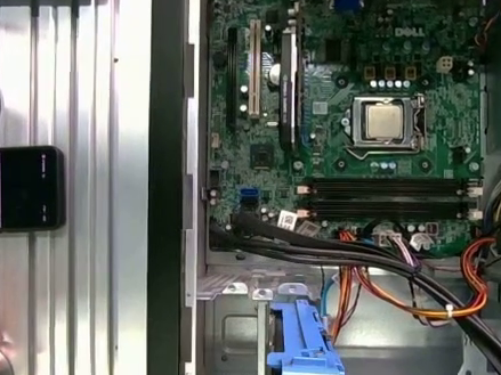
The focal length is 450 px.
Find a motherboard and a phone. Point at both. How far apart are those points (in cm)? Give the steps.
Motherboard: pixel (346, 91), depth: about 40.7 cm
Phone: pixel (3, 188), depth: about 42.0 cm
Difference across the image: about 33.0 cm
Depth difference = 42.0 - 40.7 = 1.3 cm
Distance = sqrt(difference across the image^2 + depth difference^2) = sqrt(33.0^2 + 1.3^2) = 33.0 cm
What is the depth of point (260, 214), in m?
0.406
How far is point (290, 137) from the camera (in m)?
0.339
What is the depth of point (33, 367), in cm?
43.2
